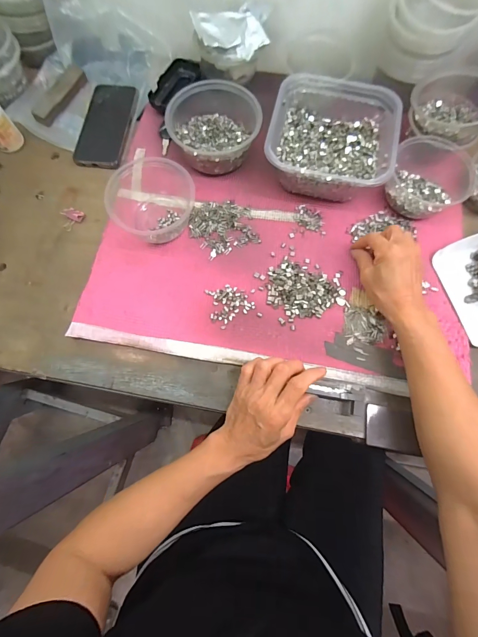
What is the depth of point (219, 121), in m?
0.440
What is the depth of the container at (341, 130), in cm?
46.3
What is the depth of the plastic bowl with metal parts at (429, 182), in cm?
45.7
